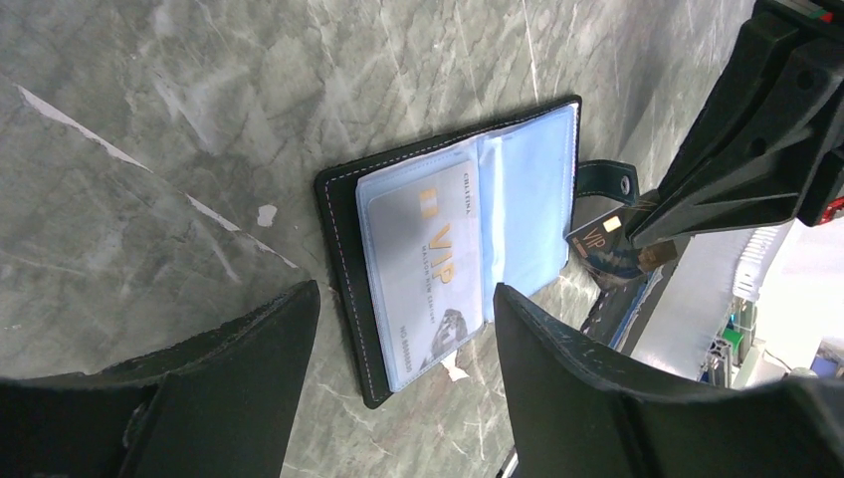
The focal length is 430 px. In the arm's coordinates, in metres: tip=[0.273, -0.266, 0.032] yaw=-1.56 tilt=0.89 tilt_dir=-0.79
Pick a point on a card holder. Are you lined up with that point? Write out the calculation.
Card holder: at (520, 163)
Where the gripper would land if lowered straight down: (376, 278)
Offset right in the picture ≈ 0.080 m
Offset up in the picture ≈ 0.036 m
Picture right, in the arm's axes = (cos(yaw), sin(yaw)) = (cos(-1.56), sin(-1.56)) = (0.011, -1.000)
Picture up, in the arm's axes = (-sin(yaw), cos(yaw)) = (1.000, 0.011)
Move = offset right × picture right + offset up × picture up = 0.080 × (0.011, -1.000) + 0.036 × (1.000, 0.011) = (0.037, -0.080) m
Target = tip + move = (0.273, -0.266) + (0.037, -0.080) = (0.310, -0.346) m
Length of the move = √(0.037² + (-0.080)²) = 0.088 m
Lined up (within 0.02 m)? 0.088 ≥ 0.02, so no
